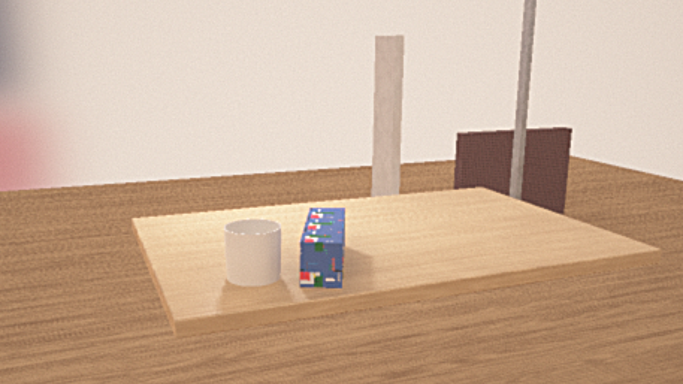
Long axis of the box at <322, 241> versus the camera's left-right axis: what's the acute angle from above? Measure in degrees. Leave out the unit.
89
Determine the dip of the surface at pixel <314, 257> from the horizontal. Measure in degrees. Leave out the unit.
90
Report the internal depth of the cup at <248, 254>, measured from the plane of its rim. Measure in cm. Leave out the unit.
8.4
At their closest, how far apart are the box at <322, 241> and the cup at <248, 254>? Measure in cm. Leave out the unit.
3.5
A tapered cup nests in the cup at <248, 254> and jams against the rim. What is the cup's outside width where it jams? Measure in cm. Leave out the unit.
9.5
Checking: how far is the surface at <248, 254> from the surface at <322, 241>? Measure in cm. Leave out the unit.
12.2
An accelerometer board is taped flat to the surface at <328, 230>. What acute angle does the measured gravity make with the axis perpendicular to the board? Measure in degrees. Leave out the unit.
0
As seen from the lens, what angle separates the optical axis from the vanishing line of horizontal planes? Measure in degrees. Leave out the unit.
13
